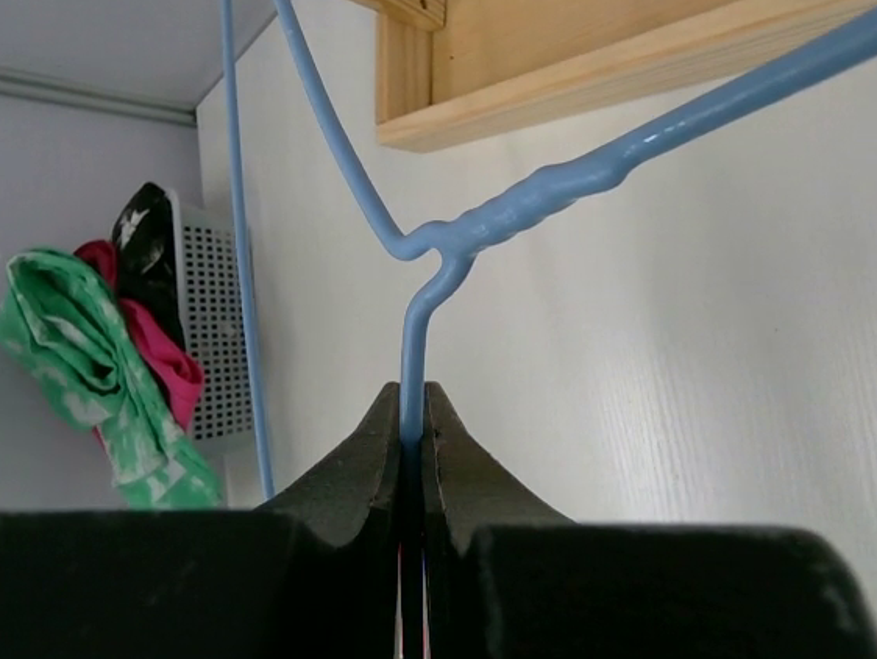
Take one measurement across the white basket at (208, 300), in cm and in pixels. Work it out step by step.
Physical span ≈ 28.9 cm
Opposite edges: (201, 211), (224, 452)
Span in pixels = √((224 − 201)² + (452 − 211)²) = 242 px
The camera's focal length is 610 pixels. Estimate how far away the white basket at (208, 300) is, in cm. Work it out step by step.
Depth = focal length × physical span / span in pixels = 610 × 28.9 / 242 = 72.8 cm
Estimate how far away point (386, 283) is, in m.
0.563
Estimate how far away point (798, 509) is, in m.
0.303
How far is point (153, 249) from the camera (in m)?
0.677
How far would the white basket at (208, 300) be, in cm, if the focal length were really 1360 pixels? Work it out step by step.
Depth = focal length × physical span / span in pixels = 1360 × 28.9 / 242 = 162.4 cm
